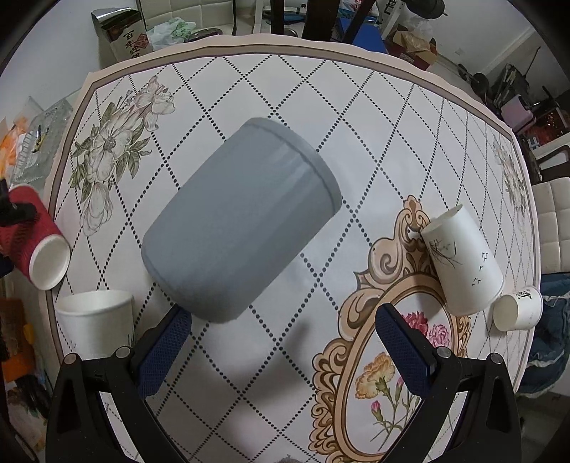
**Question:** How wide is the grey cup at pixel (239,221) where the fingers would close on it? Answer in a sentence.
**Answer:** The grey cup at pixel (239,221) has a width of 7.2 cm.

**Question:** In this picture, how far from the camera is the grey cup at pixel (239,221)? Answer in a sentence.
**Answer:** The grey cup at pixel (239,221) has a depth from the camera of 9.9 cm.

